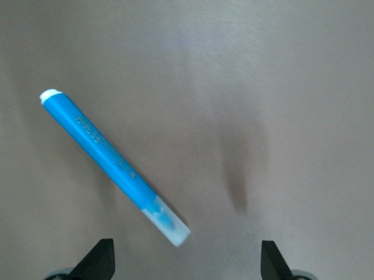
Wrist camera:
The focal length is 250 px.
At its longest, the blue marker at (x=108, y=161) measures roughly 13.1 cm.
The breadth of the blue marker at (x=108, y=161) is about 1.5 cm.
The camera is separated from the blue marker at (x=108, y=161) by 15.7 cm.
